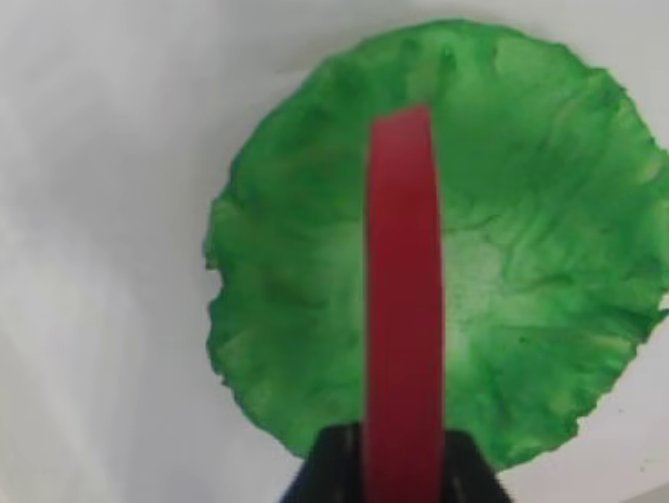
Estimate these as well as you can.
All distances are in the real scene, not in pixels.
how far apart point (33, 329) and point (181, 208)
46 millimeters
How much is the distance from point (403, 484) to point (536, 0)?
163 millimeters
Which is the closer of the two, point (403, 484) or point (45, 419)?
point (403, 484)
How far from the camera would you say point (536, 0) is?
222 millimeters
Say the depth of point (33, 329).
222 millimeters
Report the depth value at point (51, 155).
211 millimeters
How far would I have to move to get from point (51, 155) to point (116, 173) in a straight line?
15 millimeters
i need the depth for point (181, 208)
220 millimeters
